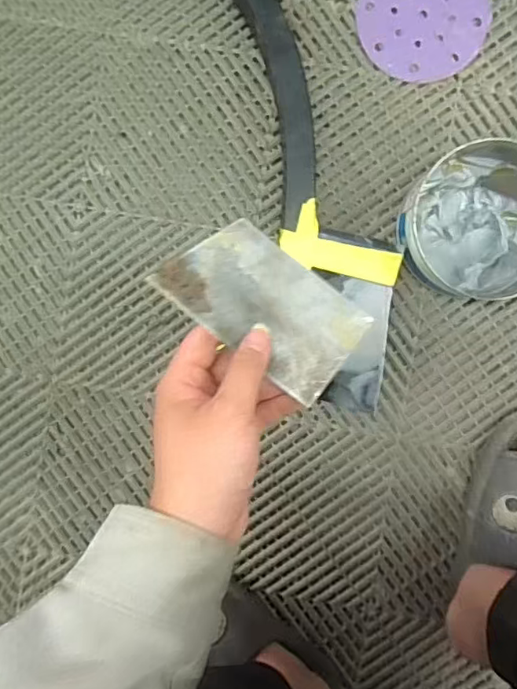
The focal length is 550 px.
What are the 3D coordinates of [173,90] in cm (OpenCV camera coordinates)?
(-9.4, -28.0, 59.2)

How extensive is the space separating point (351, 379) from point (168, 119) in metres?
0.347

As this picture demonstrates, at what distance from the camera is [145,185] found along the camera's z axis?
1.975 ft

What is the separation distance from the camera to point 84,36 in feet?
1.906

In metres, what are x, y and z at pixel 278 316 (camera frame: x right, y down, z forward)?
(0.013, -0.019, 0.364)

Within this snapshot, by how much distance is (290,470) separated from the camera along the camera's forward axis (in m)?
0.628

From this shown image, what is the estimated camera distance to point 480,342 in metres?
0.617

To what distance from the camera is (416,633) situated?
24.67 inches

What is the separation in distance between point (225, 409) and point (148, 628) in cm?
11.3

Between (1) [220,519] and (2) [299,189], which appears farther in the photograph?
(2) [299,189]

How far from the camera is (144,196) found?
23.77 inches

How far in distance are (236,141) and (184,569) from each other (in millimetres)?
459

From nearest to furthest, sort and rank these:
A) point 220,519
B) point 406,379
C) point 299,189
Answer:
point 220,519
point 299,189
point 406,379

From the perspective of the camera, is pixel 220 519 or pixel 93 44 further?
pixel 93 44

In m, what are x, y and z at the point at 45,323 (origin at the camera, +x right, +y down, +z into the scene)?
(-0.236, -0.024, 0.614)

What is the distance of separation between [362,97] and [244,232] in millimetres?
322

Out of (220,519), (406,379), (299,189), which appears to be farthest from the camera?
(406,379)

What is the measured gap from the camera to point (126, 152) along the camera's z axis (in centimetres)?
59.8

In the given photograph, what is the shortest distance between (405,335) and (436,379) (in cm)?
6.2

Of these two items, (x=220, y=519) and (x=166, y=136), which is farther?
(x=166, y=136)

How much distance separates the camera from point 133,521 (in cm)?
30.2

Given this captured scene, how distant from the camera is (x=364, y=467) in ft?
2.069

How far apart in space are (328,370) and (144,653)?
0.187 meters
